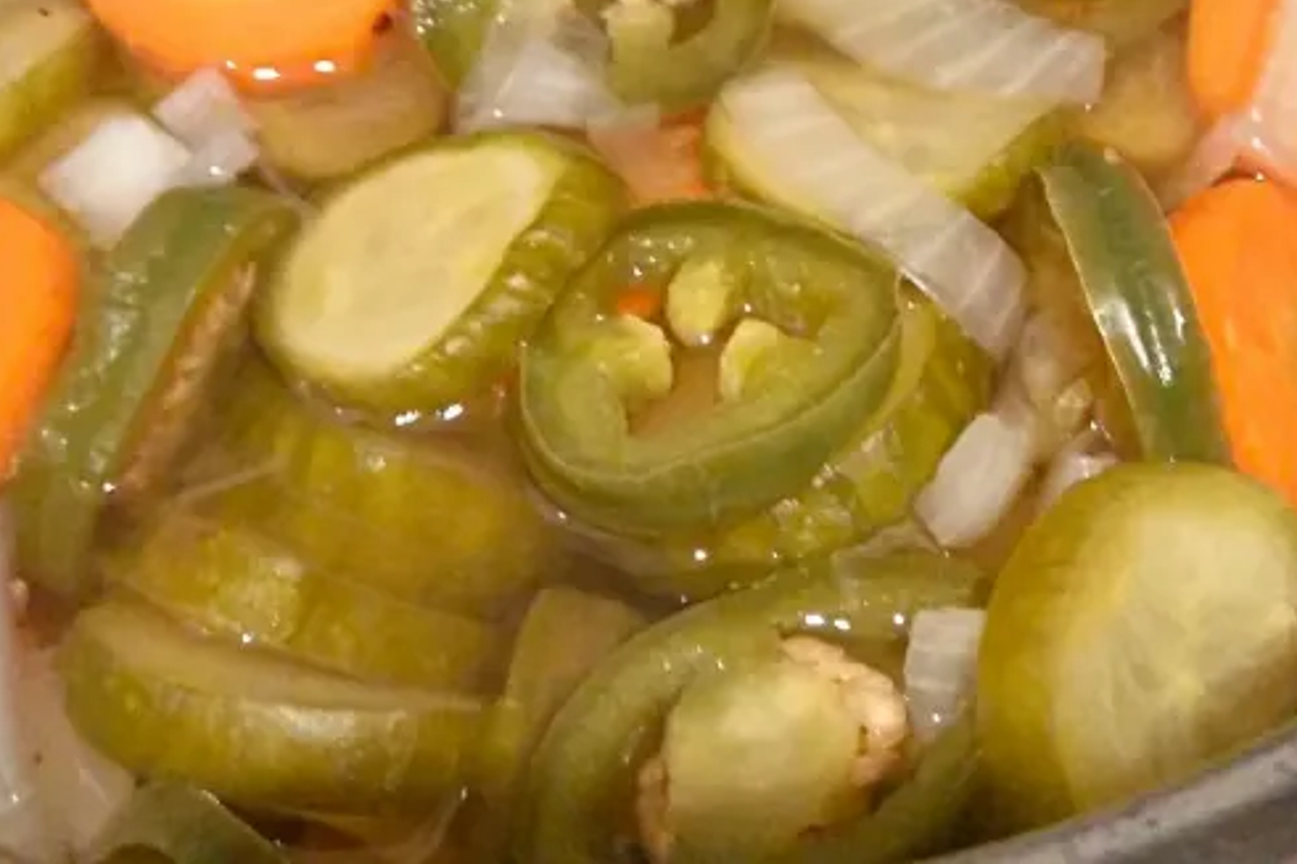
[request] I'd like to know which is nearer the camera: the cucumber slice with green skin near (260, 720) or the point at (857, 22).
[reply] The cucumber slice with green skin near (260, 720).
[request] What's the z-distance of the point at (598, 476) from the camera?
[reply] About 249 mm.
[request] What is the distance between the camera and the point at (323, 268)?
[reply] About 266 mm.
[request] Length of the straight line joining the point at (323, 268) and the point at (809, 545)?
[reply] About 45 mm.
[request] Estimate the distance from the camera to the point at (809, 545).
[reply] About 254 mm.
